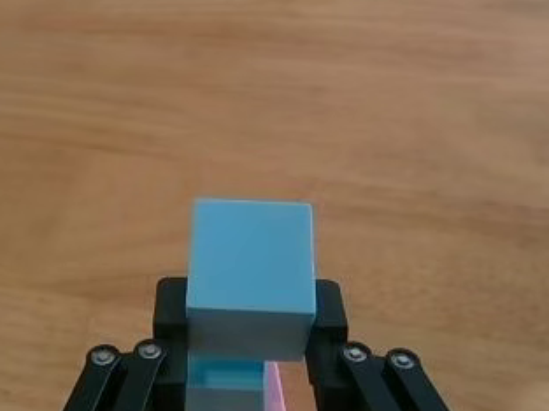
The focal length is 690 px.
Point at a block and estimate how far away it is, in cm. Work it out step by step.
Pixel: (249, 297)
Edge pixels: (248, 358), (254, 202)
Size in pixels = sqrt((254 - 248)^2 + (358 - 202)^2) = 156 px
True size: about 3.9 cm
Distance = focal length * true size / size in pixels = 690 * 3.9 / 156 = 17.2 cm
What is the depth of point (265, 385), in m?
0.205
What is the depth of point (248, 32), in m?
0.375
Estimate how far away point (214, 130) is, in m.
0.328
